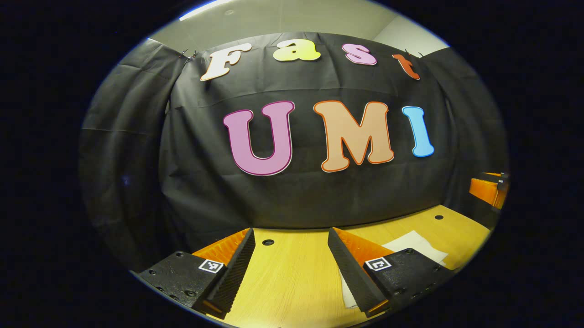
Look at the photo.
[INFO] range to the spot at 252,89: 0.530 m
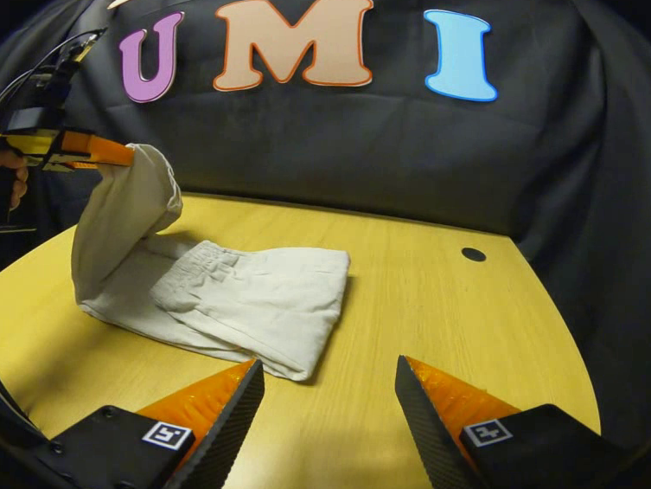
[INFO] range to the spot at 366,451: 0.176 m
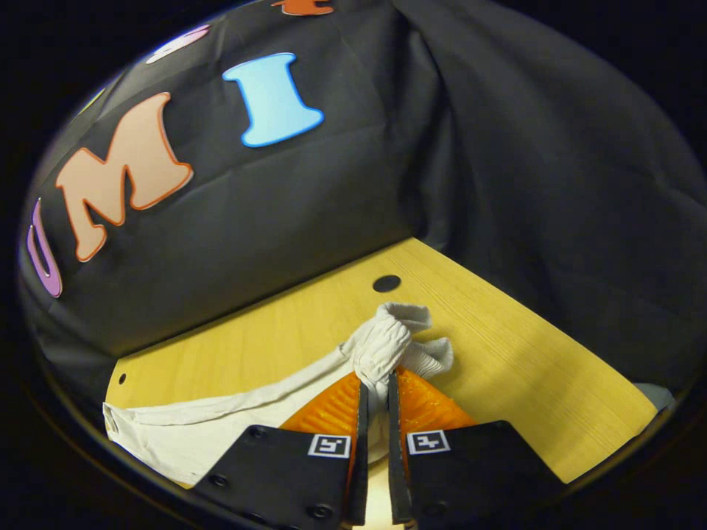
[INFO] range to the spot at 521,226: 0.420 m
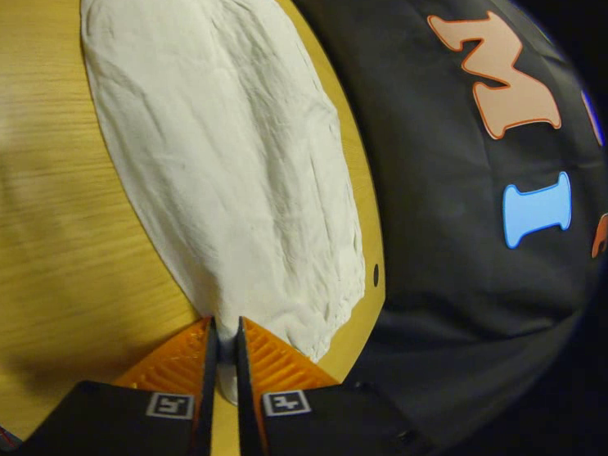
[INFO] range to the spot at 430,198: 0.636 m
